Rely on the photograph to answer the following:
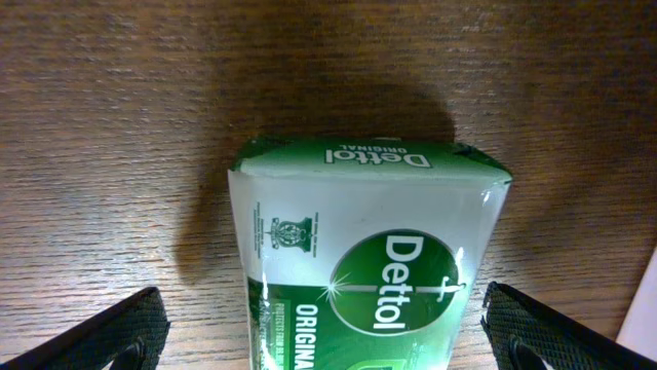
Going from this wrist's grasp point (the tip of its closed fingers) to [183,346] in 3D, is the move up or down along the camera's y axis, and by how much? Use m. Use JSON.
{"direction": "down", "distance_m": 0.023}

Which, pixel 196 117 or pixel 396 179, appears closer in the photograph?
pixel 396 179

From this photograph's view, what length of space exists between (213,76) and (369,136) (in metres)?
0.040

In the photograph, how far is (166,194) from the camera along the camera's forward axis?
91mm

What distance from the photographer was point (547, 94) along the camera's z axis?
0.269 feet

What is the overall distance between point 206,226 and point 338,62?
0.058 meters

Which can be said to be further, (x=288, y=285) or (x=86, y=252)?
(x=86, y=252)

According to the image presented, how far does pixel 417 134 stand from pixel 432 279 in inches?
1.43

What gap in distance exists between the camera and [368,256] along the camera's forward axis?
2.65 inches

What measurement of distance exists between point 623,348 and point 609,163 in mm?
52

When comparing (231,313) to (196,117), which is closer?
(196,117)

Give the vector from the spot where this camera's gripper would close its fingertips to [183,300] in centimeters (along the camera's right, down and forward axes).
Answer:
(-4.6, 0.3, 1.2)

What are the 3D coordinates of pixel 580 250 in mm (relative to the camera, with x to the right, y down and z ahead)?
(78, 20, 102)

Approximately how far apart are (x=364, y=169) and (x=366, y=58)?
30mm

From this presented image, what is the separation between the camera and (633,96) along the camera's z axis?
83 mm

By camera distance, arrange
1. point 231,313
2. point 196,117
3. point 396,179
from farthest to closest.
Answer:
1. point 231,313
2. point 196,117
3. point 396,179

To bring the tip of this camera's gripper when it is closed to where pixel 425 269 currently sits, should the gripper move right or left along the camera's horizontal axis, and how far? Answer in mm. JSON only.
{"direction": "right", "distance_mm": 21}

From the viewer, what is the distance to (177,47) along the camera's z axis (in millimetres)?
76

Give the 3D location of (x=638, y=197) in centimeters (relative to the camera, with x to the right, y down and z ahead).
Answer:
(8.9, 0.3, 9.5)

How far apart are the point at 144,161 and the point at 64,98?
2.3 cm

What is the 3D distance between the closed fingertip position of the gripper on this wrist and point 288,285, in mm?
30

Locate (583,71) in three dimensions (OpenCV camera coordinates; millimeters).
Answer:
(61, -28, 80)

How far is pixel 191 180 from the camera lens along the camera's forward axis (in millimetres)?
89

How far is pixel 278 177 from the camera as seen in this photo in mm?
62

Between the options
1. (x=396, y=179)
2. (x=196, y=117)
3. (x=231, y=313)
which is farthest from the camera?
(x=231, y=313)

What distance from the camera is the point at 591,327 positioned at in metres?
0.116

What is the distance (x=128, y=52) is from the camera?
76mm
